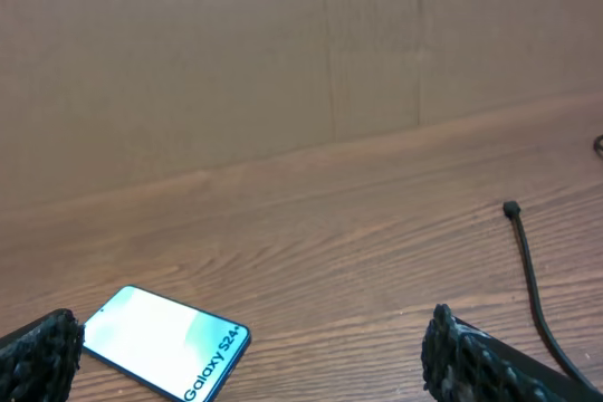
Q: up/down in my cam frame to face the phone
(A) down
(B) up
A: A
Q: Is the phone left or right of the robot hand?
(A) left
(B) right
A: A
